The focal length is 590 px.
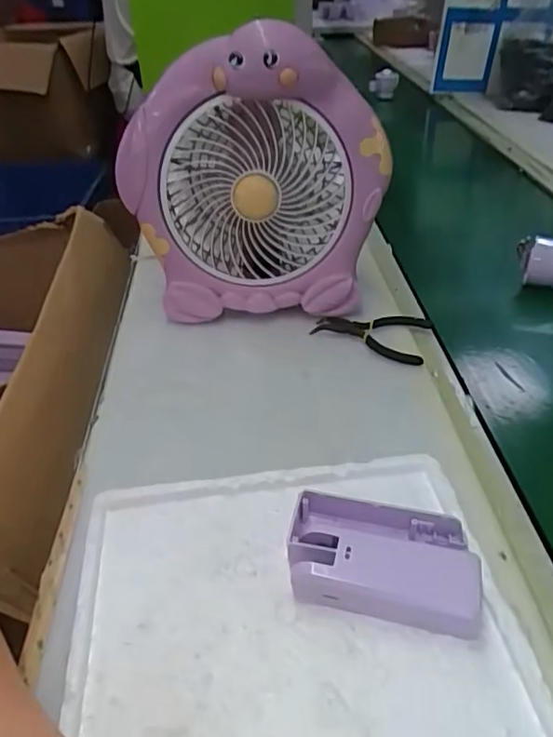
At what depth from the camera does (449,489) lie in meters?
0.42

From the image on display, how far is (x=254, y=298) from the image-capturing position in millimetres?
624

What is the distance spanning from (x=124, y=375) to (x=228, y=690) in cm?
32.9

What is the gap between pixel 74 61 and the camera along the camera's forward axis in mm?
2069

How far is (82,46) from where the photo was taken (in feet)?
6.72

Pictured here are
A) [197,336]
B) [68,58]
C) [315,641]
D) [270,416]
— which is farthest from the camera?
[68,58]

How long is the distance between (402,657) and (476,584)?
0.195 feet

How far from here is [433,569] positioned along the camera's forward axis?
344 millimetres

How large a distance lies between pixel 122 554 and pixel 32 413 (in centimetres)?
27.6

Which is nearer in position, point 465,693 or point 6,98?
point 465,693

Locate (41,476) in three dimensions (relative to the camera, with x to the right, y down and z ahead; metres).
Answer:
(-0.229, 0.106, 0.573)

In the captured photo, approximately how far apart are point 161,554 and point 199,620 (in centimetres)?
5.7

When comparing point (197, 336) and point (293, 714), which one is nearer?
point (293, 714)

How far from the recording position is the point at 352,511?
39.0cm

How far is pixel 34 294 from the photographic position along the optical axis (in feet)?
3.23

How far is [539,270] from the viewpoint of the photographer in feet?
2.30

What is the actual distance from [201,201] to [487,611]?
1.623 feet

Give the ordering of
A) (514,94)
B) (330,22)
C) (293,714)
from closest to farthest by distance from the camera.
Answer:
(293,714) < (514,94) < (330,22)

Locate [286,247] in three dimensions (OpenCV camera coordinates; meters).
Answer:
(0.010, -0.126, 0.611)

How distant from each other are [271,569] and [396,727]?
114 millimetres

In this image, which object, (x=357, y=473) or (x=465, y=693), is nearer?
(x=465, y=693)

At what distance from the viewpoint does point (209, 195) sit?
637 millimetres

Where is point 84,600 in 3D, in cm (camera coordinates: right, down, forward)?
(-11.5, 13.9, 35.1)
